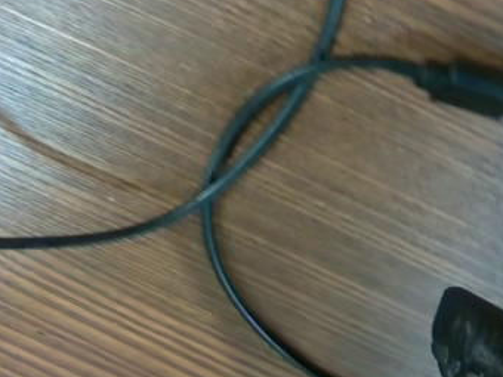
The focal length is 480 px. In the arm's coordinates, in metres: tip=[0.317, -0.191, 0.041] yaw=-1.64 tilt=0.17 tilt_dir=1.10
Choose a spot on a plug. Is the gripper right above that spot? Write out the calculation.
Plug: pixel (496, 92)
Where the gripper would land: (236, 188)
Error right in the image ≈ 0.063 m
Error up in the image ≈ 0.034 m
Image right, in the arm's axes = (cos(yaw), sin(yaw)) = (cos(-1.64), sin(-1.64)) = (-0.069, -0.998)
Image up, in the arm's axes = (-sin(yaw), cos(yaw)) = (0.998, -0.069)
Move = error right × image right + error up × image up = 0.063 × (-0.069, -0.998) + 0.034 × (0.998, -0.069) = (0.030, -0.065) m
Goal = tip + move = (0.317, -0.191) + (0.030, -0.065) = (0.347, -0.256) m
Distance to move = √(0.030² + (-0.065)²) = 0.072 m
Lined up (within 0.02 m)? 0.072 ≥ 0.02, so no
